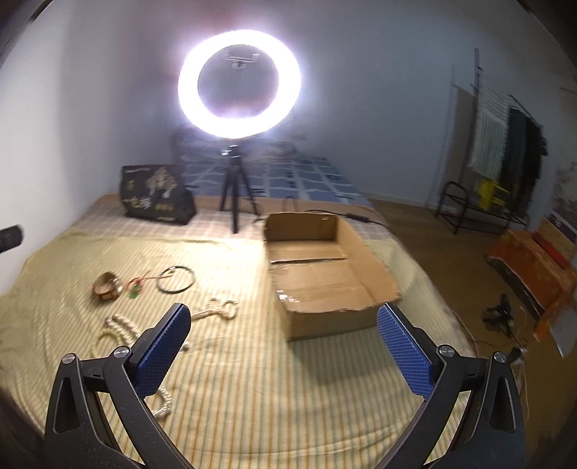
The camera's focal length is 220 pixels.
1. How far away from the viewer does the cardboard box seen at (331, 284) sit?
[a] 370mm
[b] 192mm
[c] 1375mm
[d] 713mm
a
2. Can you estimate how wide the cardboard box seen at (331, 284) actually is?
[a] 181mm
[b] 342mm
a
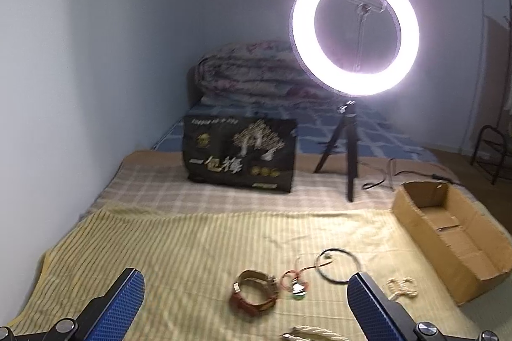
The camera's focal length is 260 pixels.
3. How far away from the viewer does the brown leather watch sit?
[a] 716mm
[b] 154mm
[c] 332mm
c
4. Can you estimate how wide the black bag actually is?
[a] 285mm
[b] 141mm
b
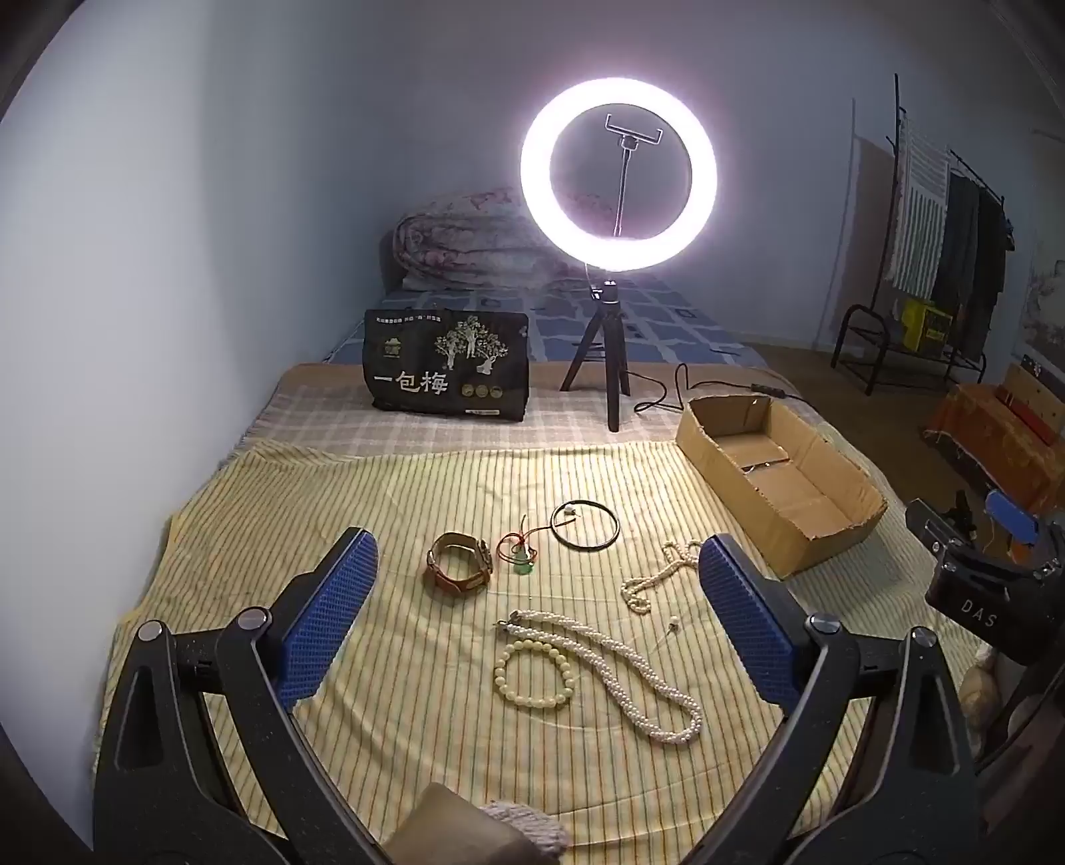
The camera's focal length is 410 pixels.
5. How far away from the viewer does the brown leather watch sit?
[a] 367mm
[b] 744mm
a
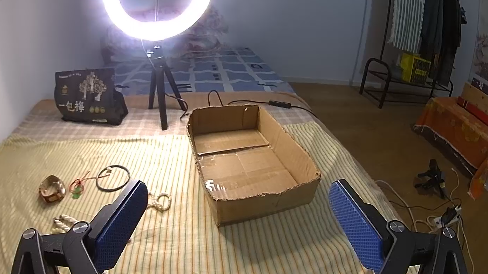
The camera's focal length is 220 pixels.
6. How far away from the viewer does the cardboard box seen at (255, 172) sit?
[a] 383mm
[b] 225mm
a
